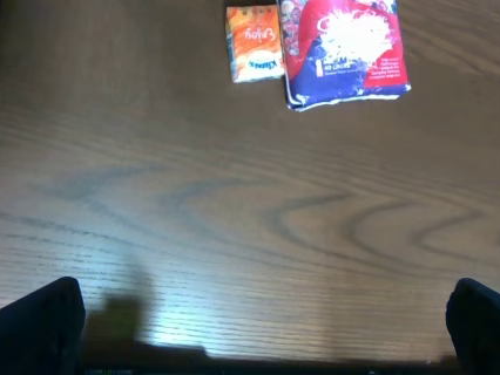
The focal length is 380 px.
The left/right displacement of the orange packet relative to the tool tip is 11 millimeters left.
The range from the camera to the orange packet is 389 millimeters.
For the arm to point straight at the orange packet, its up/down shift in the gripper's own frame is 30 millimeters up.
